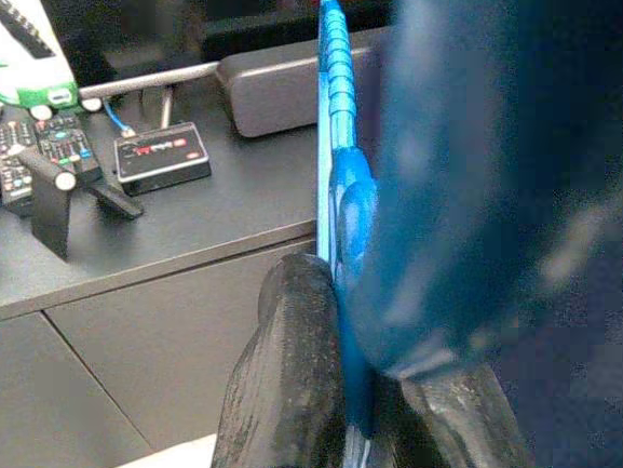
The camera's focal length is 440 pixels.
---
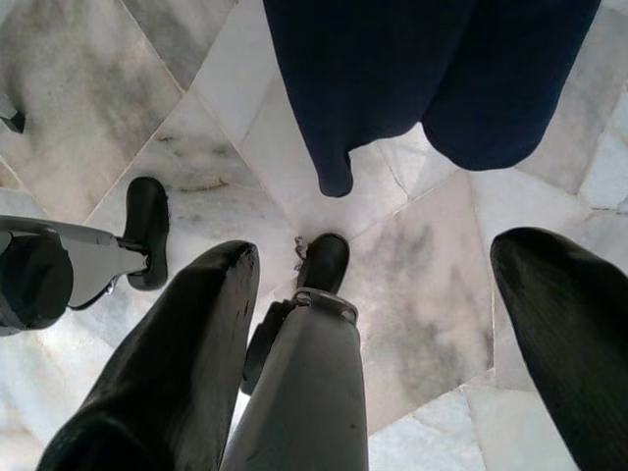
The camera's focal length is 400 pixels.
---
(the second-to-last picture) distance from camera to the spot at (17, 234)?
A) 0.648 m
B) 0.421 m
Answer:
B)
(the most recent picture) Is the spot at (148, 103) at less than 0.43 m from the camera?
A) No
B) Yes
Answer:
A)
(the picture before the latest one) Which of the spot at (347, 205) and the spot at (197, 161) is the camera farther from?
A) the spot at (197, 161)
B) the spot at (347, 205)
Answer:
A)
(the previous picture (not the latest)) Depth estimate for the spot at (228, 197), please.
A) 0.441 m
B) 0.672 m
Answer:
A)
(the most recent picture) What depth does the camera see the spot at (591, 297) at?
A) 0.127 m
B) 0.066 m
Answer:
B)
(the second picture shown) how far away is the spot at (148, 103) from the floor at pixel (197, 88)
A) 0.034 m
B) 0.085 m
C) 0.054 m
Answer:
B)
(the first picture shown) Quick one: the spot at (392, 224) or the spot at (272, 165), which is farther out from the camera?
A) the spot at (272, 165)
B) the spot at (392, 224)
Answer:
A)
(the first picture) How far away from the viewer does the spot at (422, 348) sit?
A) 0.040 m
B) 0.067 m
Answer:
B)
